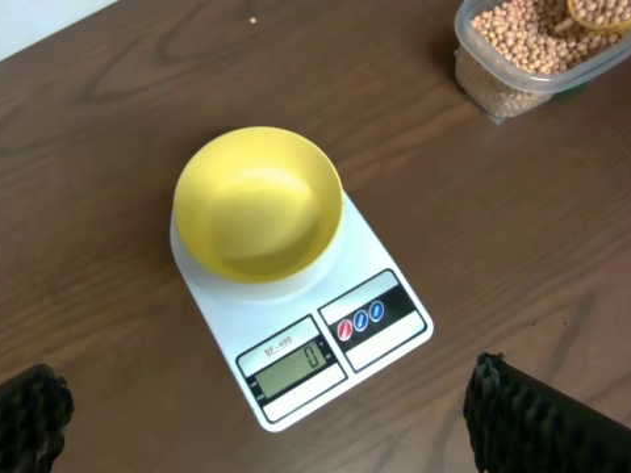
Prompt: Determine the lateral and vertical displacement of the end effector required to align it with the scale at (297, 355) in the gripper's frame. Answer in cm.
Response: right by 2 centimeters / down by 15 centimeters

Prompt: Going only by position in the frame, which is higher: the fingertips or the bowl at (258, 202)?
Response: the bowl at (258, 202)

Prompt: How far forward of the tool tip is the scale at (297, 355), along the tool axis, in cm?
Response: 18 centimeters

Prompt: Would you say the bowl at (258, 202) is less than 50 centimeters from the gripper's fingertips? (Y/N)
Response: Y

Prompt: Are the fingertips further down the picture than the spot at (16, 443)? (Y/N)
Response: N

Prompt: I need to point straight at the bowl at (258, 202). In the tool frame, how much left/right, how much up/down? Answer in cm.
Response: left by 1 centimeter / down by 5 centimeters

